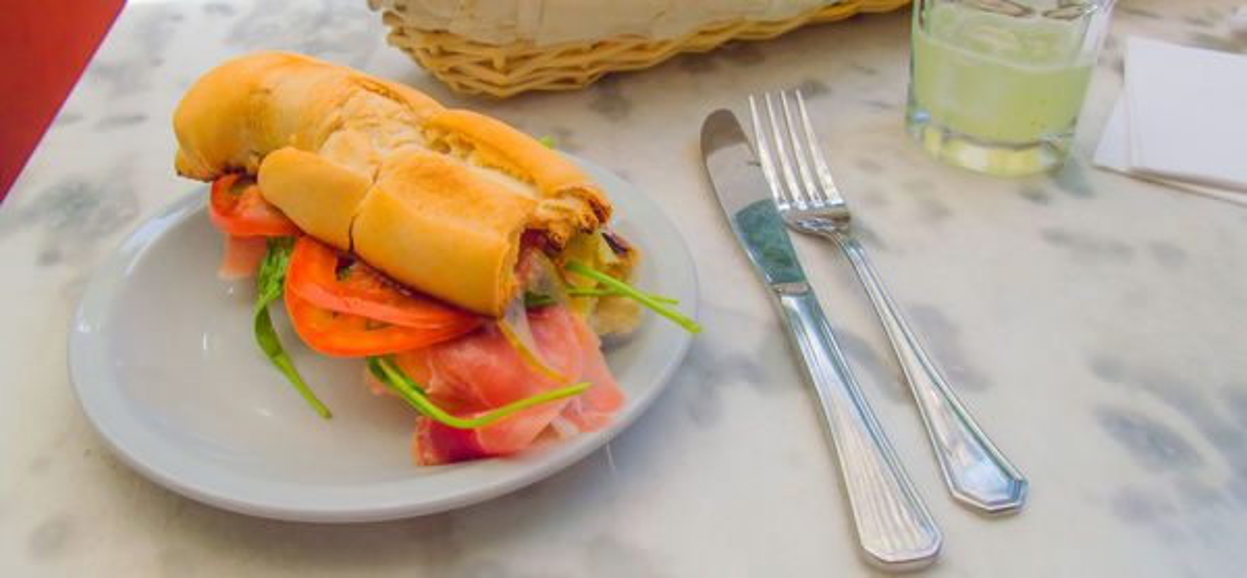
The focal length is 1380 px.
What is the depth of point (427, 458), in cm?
39.5
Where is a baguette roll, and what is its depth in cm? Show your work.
Pixel: (385, 173)
Opposite edges: (186, 98), (593, 231)
Apparent size = √((593 - 186)² + (231 - 98)²) = 428 px
Actual size ≈ 13.6 cm
Distance = focal length · actual size / apparent size = 1380 · 13.6 / 428 = 43.9 cm
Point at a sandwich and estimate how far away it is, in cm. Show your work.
Pixel: (414, 248)
Opposite edges: (190, 90), (622, 398)
Apparent size = √((622 - 190)² + (398 - 90)²) = 531 px
Actual size ≈ 16.5 cm
Distance = focal length · actual size / apparent size = 1380 · 16.5 / 531 = 42.9 cm
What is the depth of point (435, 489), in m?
0.371
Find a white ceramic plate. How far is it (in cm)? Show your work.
Pixel: (256, 418)
Opposite edges: (75, 387), (674, 369)
Apparent size = √((674 - 75)² + (387 - 369)²) = 599 px
Actual size ≈ 18.4 cm
Distance = focal length · actual size / apparent size = 1380 · 18.4 / 599 = 42.4 cm
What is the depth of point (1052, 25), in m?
0.514
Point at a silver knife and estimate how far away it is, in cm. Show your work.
Pixel: (826, 364)
Opposite edges: (713, 115), (913, 568)
Apparent size = √((913 - 713)² + (568 - 115)²) = 495 px
Actual size ≈ 15.4 cm
Distance = focal length · actual size / apparent size = 1380 · 15.4 / 495 = 42.9 cm
